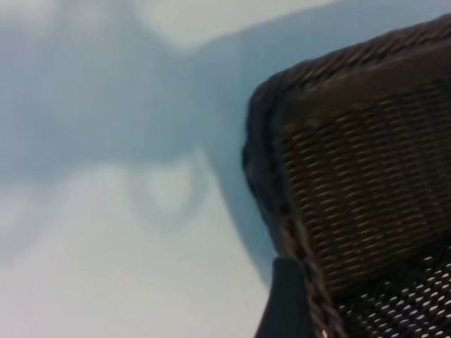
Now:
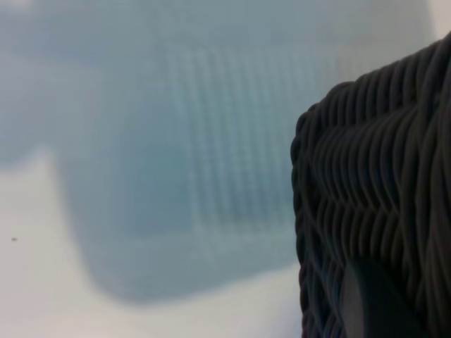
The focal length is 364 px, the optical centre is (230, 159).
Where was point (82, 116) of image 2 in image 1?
[217, 47]
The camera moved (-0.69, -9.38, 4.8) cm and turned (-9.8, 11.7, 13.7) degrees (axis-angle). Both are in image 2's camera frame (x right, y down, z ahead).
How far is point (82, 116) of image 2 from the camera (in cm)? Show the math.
Same point in image 1: (217, 47)
Lens distortion: small
Without the rotation = (217, 47) rotated by (9.8, -11.7, -13.7) degrees = (100, -15)
Shift in y = -15 - 116 = -131 px
Pixels from centre = -15 - 159 = -174 px
Depth = (focal length × move down - pixels from centre × move ahead) / shift = (364 × (-9.38) - (-174) × 4.8) / (-131) = (-3414.32 - (-835.2)) / (-131) = -2579.12 / (-131) = 19.7 cm
